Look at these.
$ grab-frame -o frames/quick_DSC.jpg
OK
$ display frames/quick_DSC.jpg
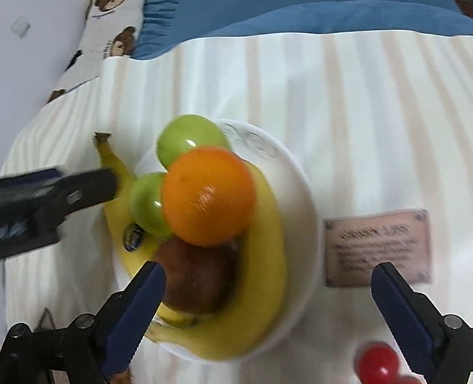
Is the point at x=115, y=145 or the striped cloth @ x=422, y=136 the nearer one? the striped cloth @ x=422, y=136
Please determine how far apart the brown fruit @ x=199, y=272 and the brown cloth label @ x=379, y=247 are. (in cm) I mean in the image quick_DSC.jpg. 11.7 cm
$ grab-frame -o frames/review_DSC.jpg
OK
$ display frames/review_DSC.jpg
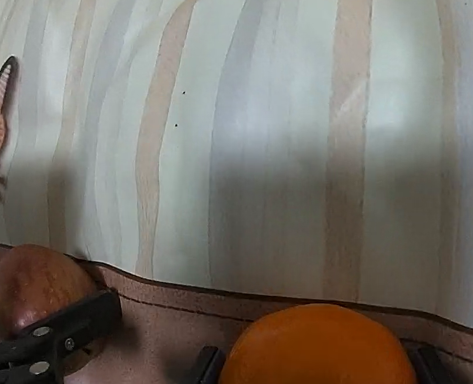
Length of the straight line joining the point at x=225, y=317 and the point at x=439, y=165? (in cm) 8.8 cm
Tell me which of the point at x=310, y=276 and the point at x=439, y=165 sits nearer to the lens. the point at x=439, y=165
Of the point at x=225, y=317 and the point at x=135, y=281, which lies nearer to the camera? the point at x=225, y=317
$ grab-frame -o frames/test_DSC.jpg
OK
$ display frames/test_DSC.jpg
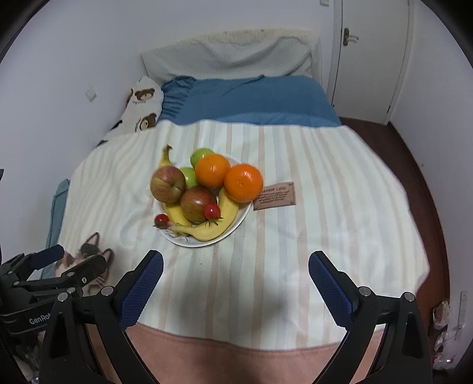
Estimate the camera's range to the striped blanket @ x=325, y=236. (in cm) 24.6 cm
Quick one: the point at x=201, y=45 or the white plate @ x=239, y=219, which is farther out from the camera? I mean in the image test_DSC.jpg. the point at x=201, y=45
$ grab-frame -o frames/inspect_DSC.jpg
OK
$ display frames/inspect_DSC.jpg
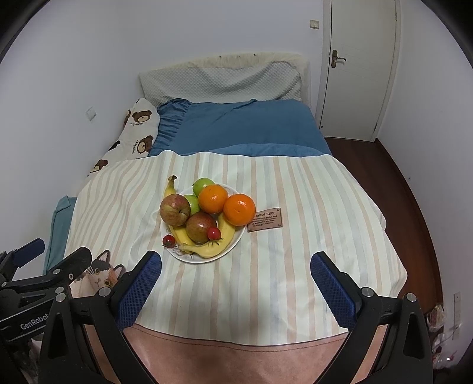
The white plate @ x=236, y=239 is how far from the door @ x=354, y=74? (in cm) 188.8 cm
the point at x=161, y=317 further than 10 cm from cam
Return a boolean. true
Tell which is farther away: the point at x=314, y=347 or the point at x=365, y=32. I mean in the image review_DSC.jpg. the point at x=365, y=32
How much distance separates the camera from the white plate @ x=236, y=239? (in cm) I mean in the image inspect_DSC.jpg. 35.2 cm
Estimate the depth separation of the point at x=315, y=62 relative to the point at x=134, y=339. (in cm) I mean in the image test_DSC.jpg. 86.2 cm
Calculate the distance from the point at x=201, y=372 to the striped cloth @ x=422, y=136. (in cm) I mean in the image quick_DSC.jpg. 26.3 cm
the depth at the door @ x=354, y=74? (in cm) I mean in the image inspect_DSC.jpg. 113.7 cm
